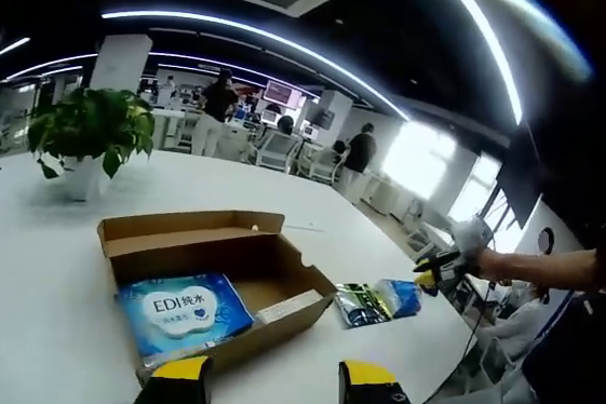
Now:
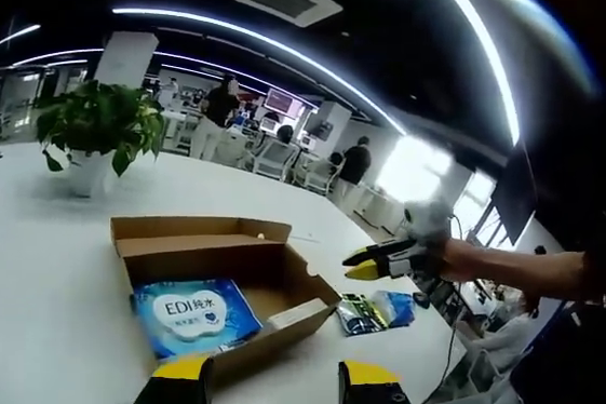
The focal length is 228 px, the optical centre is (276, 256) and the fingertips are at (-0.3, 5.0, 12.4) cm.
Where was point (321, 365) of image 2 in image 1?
[319, 359]
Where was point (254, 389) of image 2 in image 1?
[248, 383]
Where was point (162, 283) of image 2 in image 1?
[151, 281]
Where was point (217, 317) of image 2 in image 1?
[206, 312]
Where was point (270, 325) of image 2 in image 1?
[259, 319]
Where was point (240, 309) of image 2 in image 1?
[232, 304]
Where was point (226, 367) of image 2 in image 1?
[220, 364]
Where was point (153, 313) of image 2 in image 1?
[142, 311]
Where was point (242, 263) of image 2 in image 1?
[233, 256]
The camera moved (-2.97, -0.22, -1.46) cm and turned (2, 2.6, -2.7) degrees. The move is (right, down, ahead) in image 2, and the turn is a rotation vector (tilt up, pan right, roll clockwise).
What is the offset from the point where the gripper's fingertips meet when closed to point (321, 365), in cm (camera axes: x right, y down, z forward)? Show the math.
Match in image 1: (319, 359)
Lens distortion: too large to triangulate
Estimated depth: about 33.8 cm
Right of the camera: about 7.3 cm
Down from the camera: about 17.8 cm
From the fingertips = (right, down, depth) - fingertips = (7.3, 17.8, 33.8) - (-0.3, 5.0, 12.4) = (7.6, 12.8, 21.4) cm
Is that point where the fingertips would close? no
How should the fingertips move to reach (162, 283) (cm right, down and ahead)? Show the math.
Match in image 1: (151, 281)
Lens distortion: too large to triangulate
Estimated depth: about 28.7 cm
Right of the camera: about -15.8 cm
Down from the camera: about 3.7 cm
From the fingertips = (right, down, depth) - fingertips = (-15.8, 3.7, 28.7) - (-0.3, 5.0, 12.4) = (-15.5, -1.3, 16.3) cm
Is that point where the fingertips would close? no
